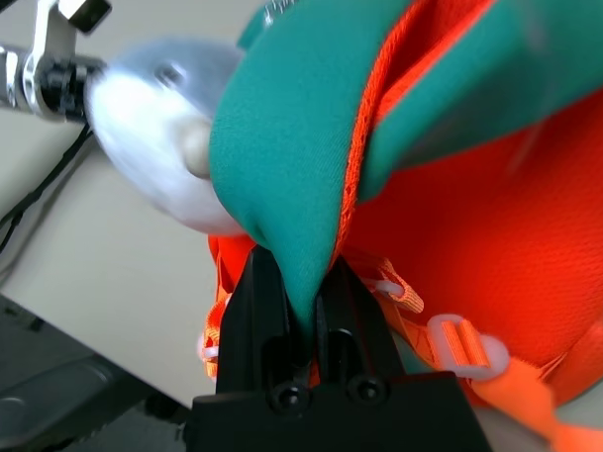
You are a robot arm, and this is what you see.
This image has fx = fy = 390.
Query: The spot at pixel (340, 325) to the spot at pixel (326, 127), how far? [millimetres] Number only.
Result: 43
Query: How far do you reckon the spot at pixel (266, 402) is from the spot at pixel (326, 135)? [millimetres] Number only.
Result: 54
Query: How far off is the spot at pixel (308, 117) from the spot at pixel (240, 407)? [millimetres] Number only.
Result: 59
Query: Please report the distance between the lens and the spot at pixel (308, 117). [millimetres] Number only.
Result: 85
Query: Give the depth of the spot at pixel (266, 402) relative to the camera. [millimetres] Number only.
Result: 66
